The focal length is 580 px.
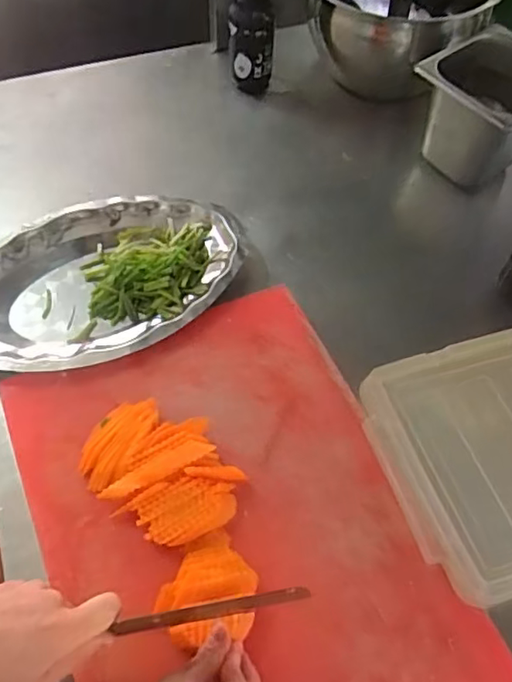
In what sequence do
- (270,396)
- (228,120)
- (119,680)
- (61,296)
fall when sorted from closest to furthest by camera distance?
(119,680) → (270,396) → (61,296) → (228,120)

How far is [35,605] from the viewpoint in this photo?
0.417 m

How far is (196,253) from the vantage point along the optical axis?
74.9 cm

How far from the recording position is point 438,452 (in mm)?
594

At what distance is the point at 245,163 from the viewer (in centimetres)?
87.0

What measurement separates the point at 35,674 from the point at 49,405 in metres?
0.284

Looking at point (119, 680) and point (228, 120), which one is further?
point (228, 120)

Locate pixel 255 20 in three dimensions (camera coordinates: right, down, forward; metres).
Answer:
(-0.001, -0.471, 0.862)

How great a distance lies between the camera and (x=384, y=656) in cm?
50.6

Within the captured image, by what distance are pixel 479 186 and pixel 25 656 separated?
2.573ft

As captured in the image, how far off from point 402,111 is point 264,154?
0.317 meters

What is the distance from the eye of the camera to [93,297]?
2.388 ft

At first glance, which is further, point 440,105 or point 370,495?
point 440,105

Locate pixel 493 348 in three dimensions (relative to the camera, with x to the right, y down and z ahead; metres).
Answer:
(0.270, 0.009, 0.663)

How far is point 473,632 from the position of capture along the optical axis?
0.510 m

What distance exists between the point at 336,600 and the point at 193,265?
0.417 meters

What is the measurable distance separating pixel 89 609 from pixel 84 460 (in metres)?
0.191

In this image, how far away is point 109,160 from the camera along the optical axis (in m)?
0.882

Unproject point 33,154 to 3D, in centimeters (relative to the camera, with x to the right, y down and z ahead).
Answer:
(-33.9, -28.4, 89.3)

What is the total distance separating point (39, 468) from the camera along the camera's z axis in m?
0.599

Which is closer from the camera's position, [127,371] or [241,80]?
[127,371]

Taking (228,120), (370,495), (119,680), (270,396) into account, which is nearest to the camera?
(119,680)

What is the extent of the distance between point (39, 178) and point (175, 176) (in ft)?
0.662
